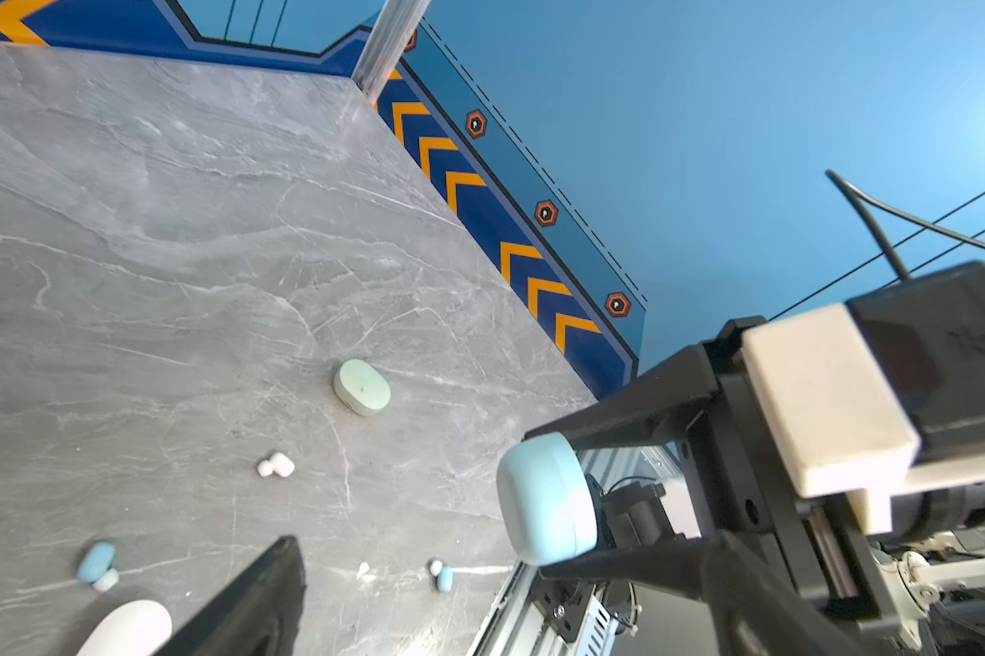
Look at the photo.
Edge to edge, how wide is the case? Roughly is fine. 0.03 m.
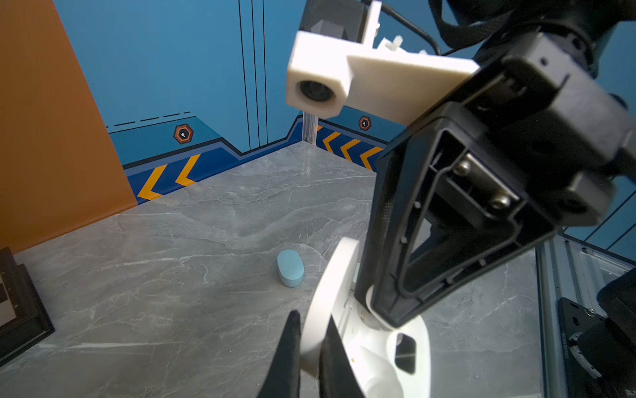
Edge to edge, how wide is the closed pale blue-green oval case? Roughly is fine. 0.04 m.
